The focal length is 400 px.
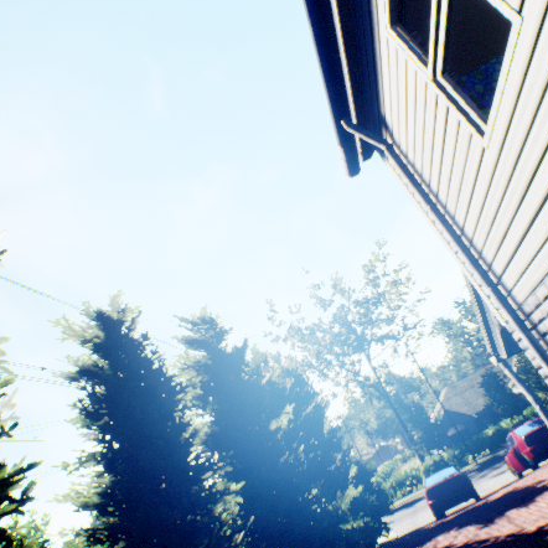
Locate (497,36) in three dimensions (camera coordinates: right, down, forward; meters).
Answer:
(2.95, -3.07, 5.25)

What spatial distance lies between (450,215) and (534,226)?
149 centimetres

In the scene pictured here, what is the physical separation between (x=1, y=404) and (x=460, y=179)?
580cm

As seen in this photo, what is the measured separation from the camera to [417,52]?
346 centimetres

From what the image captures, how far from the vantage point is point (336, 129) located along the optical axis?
5.58 metres

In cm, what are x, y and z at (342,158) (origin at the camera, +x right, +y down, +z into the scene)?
(107, -172, 612)

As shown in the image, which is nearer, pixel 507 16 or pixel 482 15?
pixel 507 16

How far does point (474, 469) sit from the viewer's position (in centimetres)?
2960

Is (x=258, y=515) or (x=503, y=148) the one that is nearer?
(x=503, y=148)

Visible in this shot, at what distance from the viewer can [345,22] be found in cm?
434

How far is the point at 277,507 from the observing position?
38.4 feet

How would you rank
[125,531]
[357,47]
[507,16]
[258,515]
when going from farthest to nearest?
1. [258,515]
2. [125,531]
3. [357,47]
4. [507,16]

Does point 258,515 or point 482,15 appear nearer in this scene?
point 482,15

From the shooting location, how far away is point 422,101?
3.71 meters

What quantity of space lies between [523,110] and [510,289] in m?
1.95

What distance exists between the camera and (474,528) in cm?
941

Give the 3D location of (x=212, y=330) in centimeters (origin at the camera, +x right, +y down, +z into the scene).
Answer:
(-227, 222, 1523)

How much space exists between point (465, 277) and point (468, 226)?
1.06 metres

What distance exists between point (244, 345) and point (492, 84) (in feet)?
36.3

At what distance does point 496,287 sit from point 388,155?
6.87 feet

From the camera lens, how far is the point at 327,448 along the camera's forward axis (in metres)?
22.7

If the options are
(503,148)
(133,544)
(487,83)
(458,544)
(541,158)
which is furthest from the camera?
(458,544)

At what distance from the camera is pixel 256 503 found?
36.2ft
